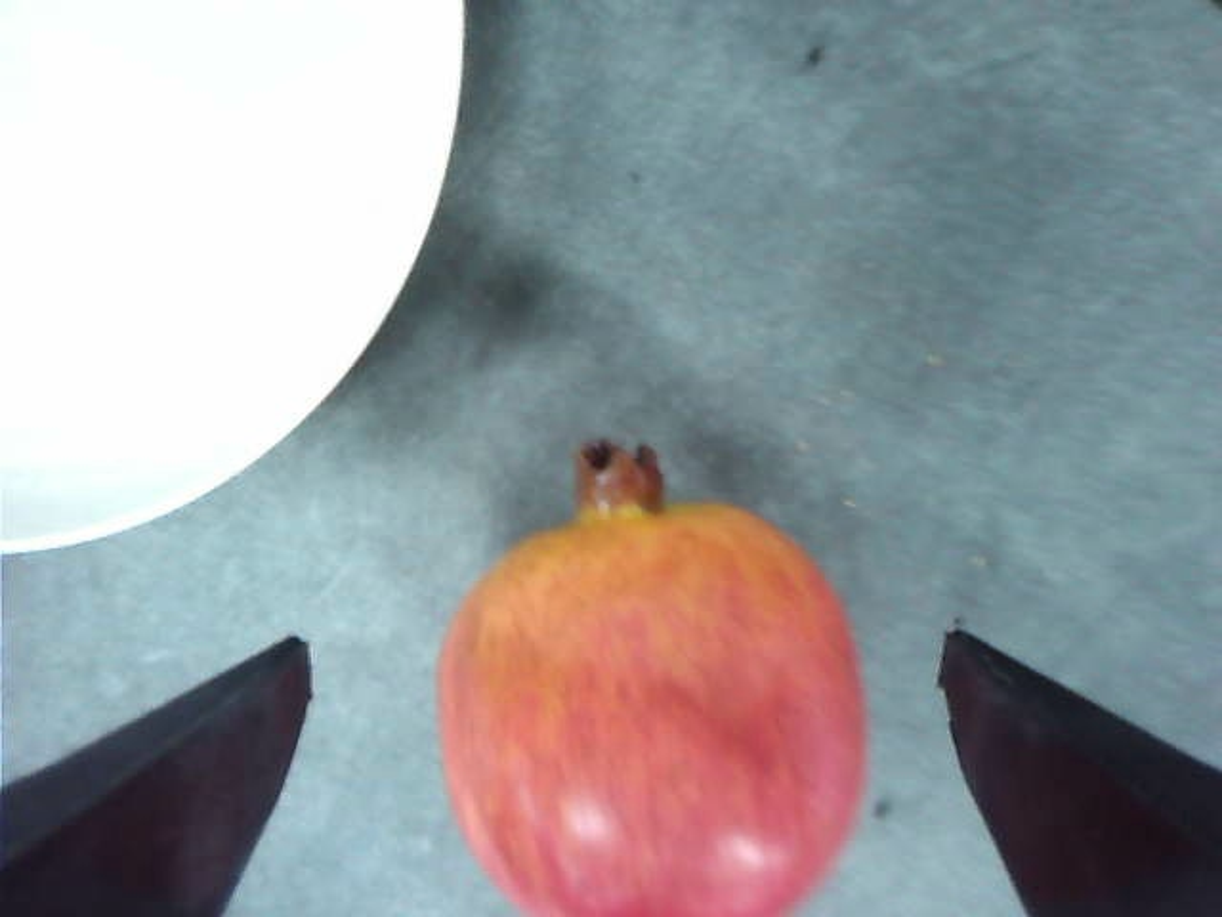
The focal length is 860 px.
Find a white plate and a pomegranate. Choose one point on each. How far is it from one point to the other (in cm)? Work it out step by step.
White plate: pixel (222, 170), depth ≈ 18.0 cm
Pomegranate: pixel (652, 702), depth ≈ 12.4 cm
Difference in the image plane ≈ 12.9 cm
Depth difference = 18.0 - 12.4 = 5.6 cm
Straight-line distance = √(difference in the image plane² + depth difference²) = √(12.9² + 5.6²) = 14.1 cm
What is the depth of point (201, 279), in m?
0.18
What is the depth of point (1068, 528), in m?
0.19
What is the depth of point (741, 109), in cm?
17.7
